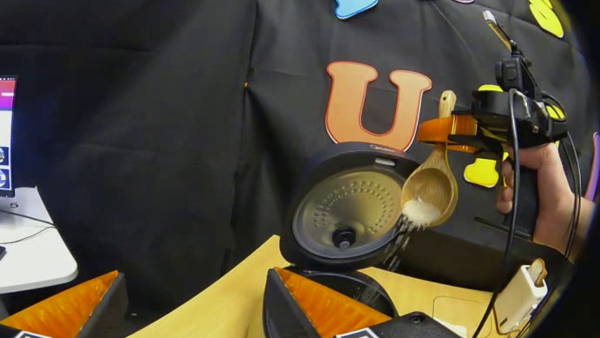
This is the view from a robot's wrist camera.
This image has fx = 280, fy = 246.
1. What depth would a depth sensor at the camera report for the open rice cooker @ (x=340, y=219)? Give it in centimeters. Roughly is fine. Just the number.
41
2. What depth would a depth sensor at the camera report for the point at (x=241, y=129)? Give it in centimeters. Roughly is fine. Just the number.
92
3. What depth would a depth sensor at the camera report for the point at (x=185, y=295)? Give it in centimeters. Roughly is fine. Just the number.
93
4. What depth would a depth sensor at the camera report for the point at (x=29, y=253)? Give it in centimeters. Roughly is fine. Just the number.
30
